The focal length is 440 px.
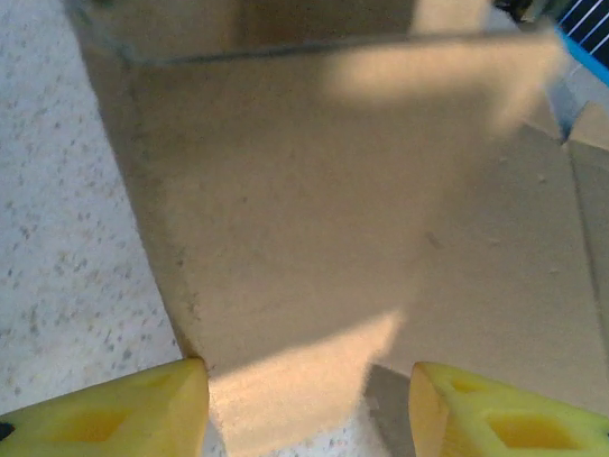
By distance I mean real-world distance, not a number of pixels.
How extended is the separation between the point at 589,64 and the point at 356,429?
1.845 feet

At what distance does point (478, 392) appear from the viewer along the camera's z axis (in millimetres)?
76

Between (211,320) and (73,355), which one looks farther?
(73,355)

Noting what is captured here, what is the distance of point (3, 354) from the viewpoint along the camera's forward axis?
0.160 metres

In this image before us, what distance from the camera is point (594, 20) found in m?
0.530

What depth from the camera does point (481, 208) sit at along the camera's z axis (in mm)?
293

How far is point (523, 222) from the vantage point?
0.300 metres

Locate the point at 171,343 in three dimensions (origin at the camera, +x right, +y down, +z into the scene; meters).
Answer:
(-0.056, 0.048, 0.182)

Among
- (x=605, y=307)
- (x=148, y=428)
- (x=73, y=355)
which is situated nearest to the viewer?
(x=148, y=428)

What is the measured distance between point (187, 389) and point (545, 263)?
10.77 inches

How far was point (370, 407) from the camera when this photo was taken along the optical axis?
0.642ft

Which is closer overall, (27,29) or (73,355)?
(73,355)

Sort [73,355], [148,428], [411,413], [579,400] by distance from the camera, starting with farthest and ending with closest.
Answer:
[579,400] → [73,355] → [411,413] → [148,428]

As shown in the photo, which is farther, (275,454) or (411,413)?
(275,454)

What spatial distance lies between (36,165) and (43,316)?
7.6 cm

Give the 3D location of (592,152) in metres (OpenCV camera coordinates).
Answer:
(0.260, -0.069, 0.390)

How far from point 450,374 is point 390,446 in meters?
0.127

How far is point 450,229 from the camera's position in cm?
27.1

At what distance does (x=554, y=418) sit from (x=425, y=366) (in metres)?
0.024

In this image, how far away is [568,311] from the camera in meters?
0.269

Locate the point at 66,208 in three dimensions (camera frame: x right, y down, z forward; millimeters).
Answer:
(-109, -9, 198)

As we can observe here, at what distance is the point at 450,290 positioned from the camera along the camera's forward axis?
24.4cm

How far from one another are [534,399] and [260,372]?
0.060m
